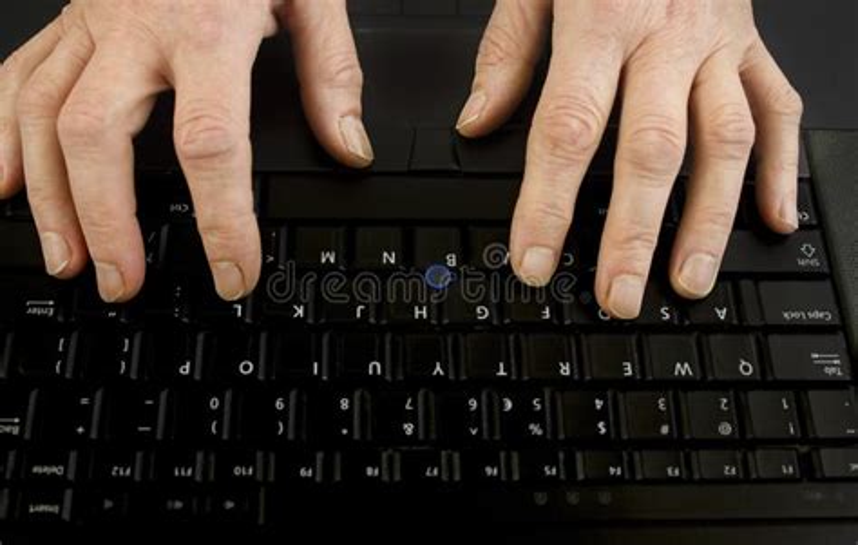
<question>what is distance of the keyboard key seen at [775, 254] to the camera
Use mm. Digits only.</question>
<answer>313</answer>
<question>please estimate depth for the spacebar seen at [388, 198]
Use mm. Digits only.</question>
<answer>315</answer>
<question>What's the distance from my viewpoint to the point at [386, 348] (mm)? Digits only.</question>
<answer>301</answer>
<question>Tell me how far it is between the keyboard key seen at [775, 254] and the spacebar seen at [388, 198]. Use mm. Digits only.</question>
<answer>121</answer>
<question>What's the depth to the point at [210, 431] (mm)? Digits only.</question>
<answer>292</answer>
<question>The point at [386, 348] is how far from the point at [487, 308] (mm)? Digits only.</question>
<answer>33</answer>
<question>Could you estimate how far the point at [487, 308] is from the camera (mm)? Digits only.</question>
<answer>305</answer>
<question>Distance of the point at [178, 276] from the lens (mm)? Digits only.</question>
<answer>306</answer>
